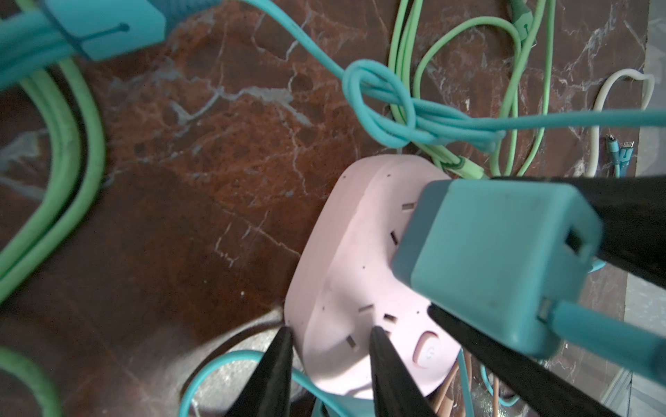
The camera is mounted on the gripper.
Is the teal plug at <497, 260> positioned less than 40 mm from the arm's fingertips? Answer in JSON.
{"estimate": false}

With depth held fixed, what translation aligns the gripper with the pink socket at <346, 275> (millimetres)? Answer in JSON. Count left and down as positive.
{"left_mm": -6, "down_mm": -28}

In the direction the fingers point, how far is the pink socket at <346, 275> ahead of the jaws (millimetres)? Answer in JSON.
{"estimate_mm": 6}

